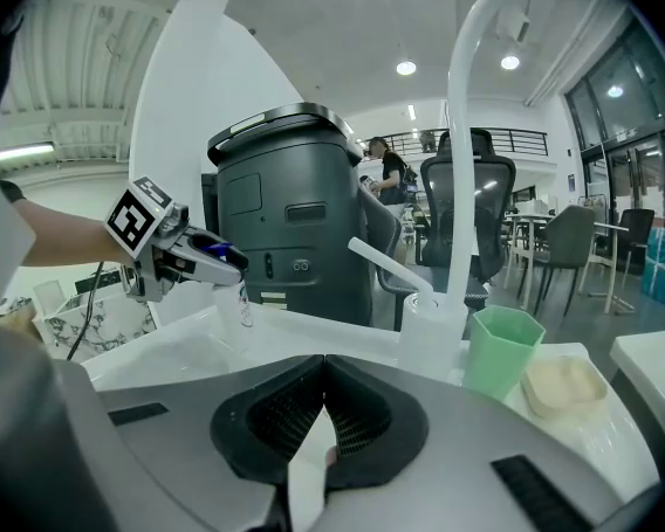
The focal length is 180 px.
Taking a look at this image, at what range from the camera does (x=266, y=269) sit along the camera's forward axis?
576mm

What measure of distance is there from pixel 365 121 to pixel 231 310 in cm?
677.3

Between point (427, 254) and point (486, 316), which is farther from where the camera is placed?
point (427, 254)

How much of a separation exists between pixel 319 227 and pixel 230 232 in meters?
0.348

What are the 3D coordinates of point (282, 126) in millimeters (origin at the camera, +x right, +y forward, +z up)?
(-152, 461, 439)

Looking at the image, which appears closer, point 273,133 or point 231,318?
point 231,318

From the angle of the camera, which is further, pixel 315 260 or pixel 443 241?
pixel 443 241

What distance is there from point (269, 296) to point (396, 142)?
611.7 centimetres

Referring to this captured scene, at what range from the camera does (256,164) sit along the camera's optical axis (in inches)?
19.88

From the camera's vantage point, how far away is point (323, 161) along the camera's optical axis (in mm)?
488

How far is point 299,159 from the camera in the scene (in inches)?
18.99

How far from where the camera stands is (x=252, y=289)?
0.607 metres

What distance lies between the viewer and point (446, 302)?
0.132 metres

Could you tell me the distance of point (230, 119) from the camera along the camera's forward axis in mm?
1159

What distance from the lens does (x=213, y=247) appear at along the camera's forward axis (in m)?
0.236

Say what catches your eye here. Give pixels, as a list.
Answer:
- strip light [26, 151]
- grey chair [569, 250]
- ribbed ceiling [79, 69]

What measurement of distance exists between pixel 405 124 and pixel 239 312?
21.809ft

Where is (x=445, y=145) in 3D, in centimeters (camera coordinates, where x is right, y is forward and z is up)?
(60.8, 75.5, 64.3)
